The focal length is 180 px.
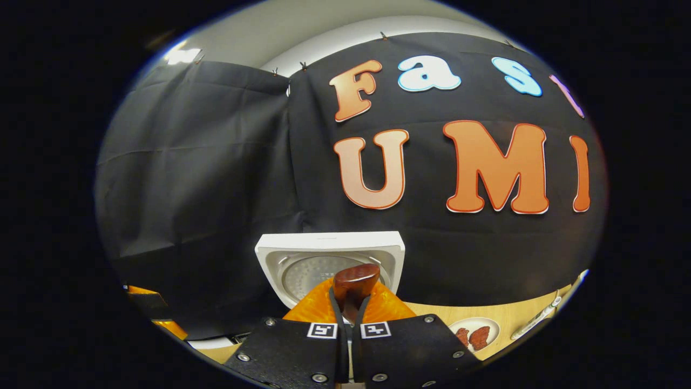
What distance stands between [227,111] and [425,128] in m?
0.888

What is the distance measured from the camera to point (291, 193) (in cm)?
89.4

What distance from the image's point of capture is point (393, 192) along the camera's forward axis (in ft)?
1.973

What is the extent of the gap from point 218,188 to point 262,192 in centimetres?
22.2

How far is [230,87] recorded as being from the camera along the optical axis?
57.9 centimetres

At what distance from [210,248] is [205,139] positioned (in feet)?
1.731

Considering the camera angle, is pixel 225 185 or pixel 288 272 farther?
pixel 225 185

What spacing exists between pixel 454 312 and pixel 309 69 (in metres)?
1.548

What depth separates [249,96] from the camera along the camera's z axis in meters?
0.687

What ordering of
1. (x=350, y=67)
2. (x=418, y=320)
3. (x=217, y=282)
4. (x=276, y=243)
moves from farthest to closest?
(x=350, y=67) > (x=217, y=282) > (x=276, y=243) > (x=418, y=320)

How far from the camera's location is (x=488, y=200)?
406 mm

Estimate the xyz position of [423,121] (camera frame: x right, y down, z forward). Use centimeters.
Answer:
(26.1, -29.7, 49.5)

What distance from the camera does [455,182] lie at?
0.466 meters

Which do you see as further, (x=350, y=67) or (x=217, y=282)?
(x=350, y=67)

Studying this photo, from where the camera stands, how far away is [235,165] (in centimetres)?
64.8

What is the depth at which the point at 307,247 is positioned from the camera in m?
0.237

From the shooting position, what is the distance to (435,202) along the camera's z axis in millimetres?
514

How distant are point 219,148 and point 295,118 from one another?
1.540 feet

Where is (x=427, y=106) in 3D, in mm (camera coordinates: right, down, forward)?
(282, -363, 475)

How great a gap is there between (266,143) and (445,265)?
100.8cm

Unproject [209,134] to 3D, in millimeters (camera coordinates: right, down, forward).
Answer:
(-610, -324, 533)

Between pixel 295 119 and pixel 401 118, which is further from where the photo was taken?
pixel 295 119

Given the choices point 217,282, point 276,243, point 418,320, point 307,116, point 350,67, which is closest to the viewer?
point 418,320
